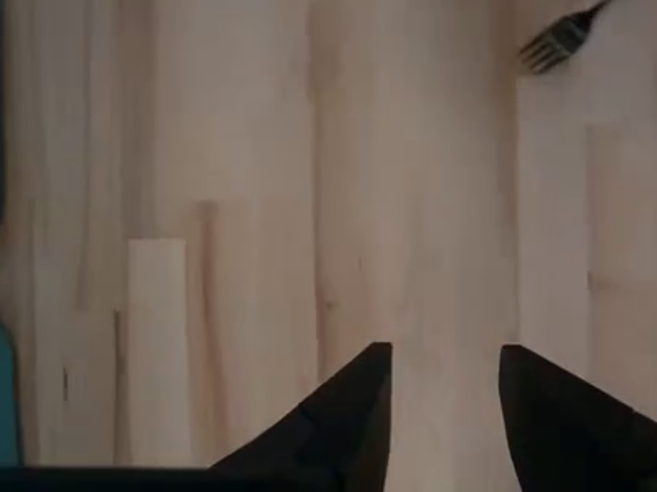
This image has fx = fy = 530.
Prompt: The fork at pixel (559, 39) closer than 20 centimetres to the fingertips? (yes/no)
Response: No

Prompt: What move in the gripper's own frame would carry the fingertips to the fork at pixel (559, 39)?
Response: 9.3 centimetres to the right, 8.9 centimetres up, 29.3 centimetres forward

